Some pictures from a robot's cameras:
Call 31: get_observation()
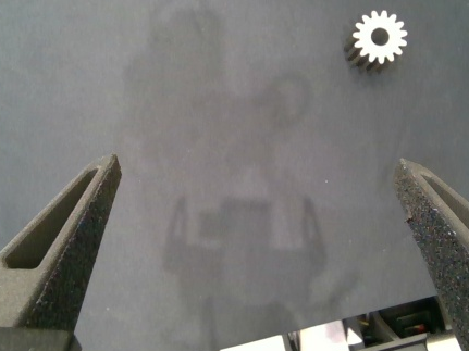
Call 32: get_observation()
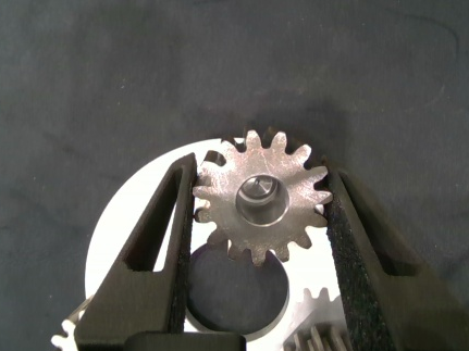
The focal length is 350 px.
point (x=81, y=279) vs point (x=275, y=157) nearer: point (x=275, y=157)
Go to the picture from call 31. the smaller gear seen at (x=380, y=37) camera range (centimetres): 29.2
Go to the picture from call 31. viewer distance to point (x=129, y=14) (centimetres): 30.6
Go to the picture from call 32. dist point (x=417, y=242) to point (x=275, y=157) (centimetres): 10.2
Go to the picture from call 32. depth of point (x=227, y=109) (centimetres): 16.2
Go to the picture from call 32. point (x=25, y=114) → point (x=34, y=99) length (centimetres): 0.8
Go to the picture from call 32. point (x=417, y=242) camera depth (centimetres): 16.4
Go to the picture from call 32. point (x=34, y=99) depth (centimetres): 16.5
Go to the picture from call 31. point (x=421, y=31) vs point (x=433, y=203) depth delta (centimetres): 20.8
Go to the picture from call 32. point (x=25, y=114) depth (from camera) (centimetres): 16.5
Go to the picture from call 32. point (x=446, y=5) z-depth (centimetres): 15.5
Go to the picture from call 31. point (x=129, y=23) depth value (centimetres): 30.6
